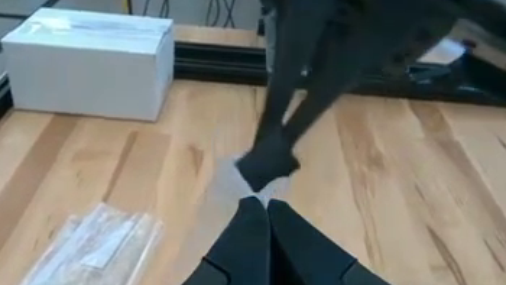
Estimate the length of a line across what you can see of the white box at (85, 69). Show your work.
Physical size ≈ 11.4 cm
Edge pixels: (82, 113), (91, 13)
Apparent size = √((91 - 82)² + (113 - 13)²) = 100 px
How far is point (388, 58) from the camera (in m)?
0.172
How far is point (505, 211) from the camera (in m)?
0.418
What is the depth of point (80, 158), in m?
0.447
